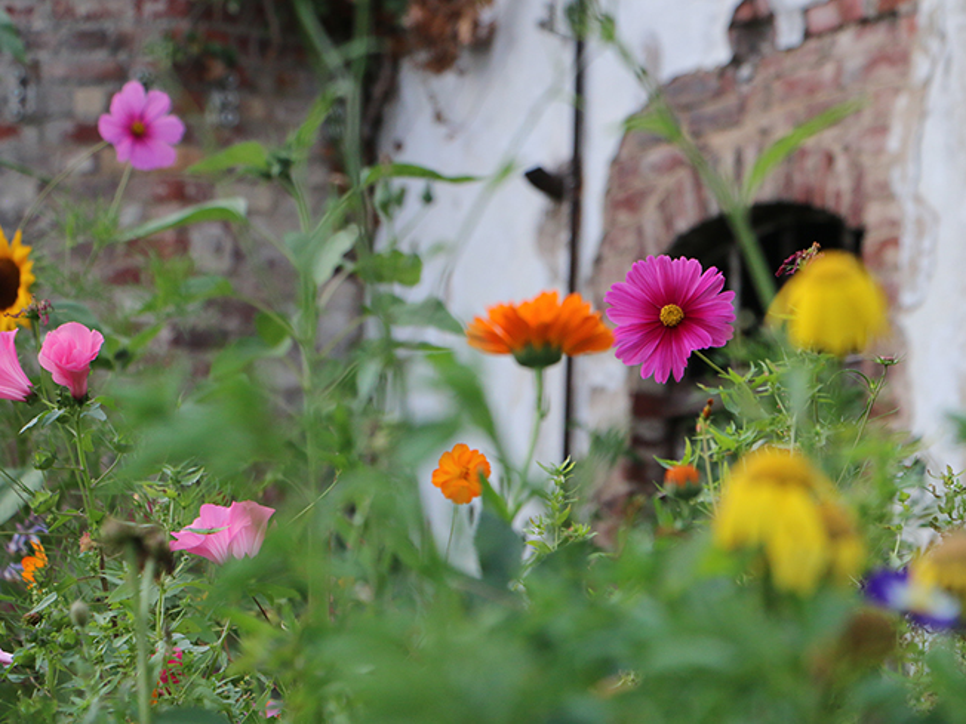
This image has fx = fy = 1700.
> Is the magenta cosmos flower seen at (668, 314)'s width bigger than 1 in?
Yes.
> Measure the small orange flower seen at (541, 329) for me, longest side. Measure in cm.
6.9 cm.
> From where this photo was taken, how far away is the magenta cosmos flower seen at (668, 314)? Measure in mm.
835 mm.
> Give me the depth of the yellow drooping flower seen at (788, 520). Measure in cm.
56.7 cm.
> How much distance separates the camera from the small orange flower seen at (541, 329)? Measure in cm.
81.4 cm.
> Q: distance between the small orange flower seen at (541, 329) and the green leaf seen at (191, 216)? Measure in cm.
33.2 cm.
